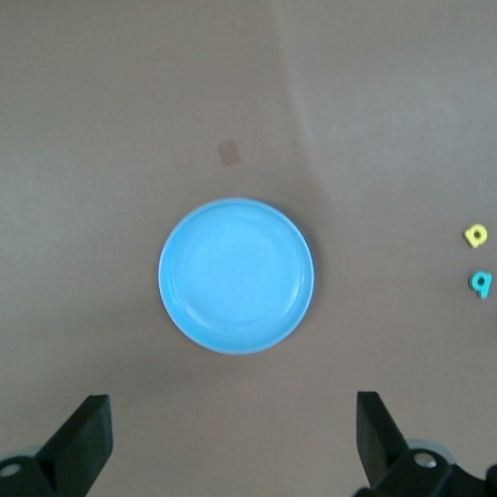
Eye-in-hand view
**How much is the width of the blue plate @ column 235, row 275 (centimetres)? Format: JSON**
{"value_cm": 20.0}

**In this picture, how far from the camera is the blue plate @ column 235, row 275 (centimetres)? Format: JSON**
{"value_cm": 54.8}

